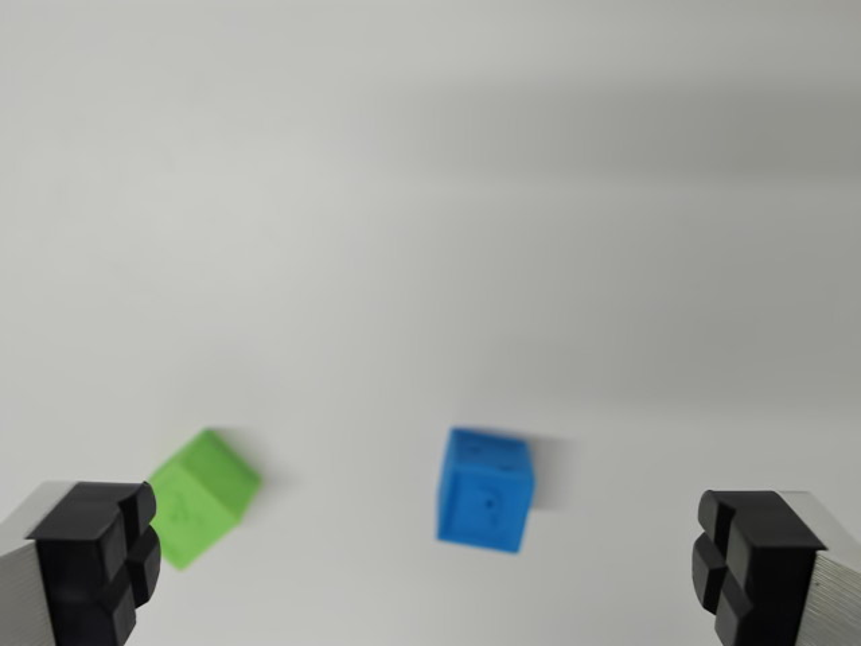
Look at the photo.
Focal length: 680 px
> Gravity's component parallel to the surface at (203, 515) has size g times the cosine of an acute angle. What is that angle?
Approx. 86°
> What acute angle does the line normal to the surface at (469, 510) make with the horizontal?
Approx. 87°
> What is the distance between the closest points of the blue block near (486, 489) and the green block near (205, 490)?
Approx. 0.122 metres
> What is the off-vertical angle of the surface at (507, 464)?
Approx. 0°
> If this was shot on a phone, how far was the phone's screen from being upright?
Approx. 74°
